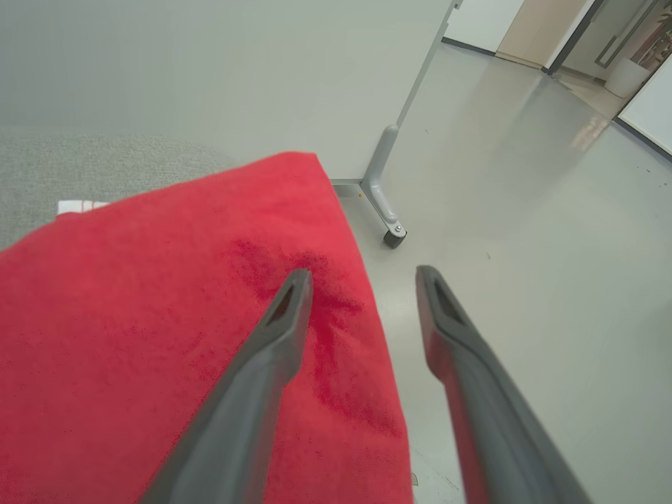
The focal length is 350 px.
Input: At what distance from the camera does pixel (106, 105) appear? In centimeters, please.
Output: 57.4 cm
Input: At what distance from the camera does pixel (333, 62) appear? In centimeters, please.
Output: 69.0 cm
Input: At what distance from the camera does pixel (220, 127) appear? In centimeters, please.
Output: 69.0 cm
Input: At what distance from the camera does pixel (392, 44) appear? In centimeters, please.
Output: 71.4 cm
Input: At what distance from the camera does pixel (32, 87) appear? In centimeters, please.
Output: 51.1 cm
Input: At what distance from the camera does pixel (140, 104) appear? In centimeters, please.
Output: 59.5 cm
